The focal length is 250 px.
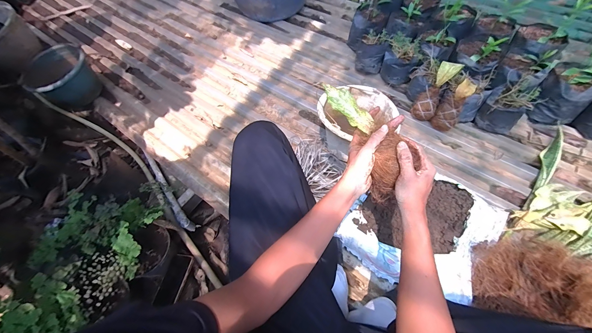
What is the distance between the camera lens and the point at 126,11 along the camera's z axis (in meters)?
1.42

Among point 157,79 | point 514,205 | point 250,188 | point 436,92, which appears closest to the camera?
point 250,188

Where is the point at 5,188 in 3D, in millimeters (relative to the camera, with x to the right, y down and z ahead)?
(-1037, 78, 906)

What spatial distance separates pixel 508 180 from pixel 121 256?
110.5 centimetres

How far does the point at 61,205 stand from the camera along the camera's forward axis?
0.71m

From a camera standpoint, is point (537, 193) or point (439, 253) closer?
point (439, 253)

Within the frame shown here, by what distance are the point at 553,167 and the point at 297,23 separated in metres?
1.20

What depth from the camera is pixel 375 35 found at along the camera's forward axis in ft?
3.32

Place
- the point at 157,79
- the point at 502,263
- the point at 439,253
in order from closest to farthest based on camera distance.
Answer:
the point at 502,263, the point at 439,253, the point at 157,79

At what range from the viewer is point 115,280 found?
0.54 m

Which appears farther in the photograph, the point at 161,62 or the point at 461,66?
the point at 161,62

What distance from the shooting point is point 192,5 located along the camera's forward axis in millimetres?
1453

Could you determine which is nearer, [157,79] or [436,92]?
[436,92]

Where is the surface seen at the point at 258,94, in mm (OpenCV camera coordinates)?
(-160, -308, 1085)

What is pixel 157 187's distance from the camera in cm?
79.3

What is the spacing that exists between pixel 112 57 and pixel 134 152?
0.54 meters

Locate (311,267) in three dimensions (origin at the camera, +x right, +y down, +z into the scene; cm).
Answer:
(2.8, 17.6, 44.2)

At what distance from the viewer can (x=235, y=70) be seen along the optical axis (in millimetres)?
1163

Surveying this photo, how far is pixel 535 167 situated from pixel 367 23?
805 mm

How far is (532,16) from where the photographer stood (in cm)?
117.1

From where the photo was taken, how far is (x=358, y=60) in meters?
1.08

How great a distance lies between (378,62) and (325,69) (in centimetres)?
23.1

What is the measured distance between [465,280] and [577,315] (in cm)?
18.1
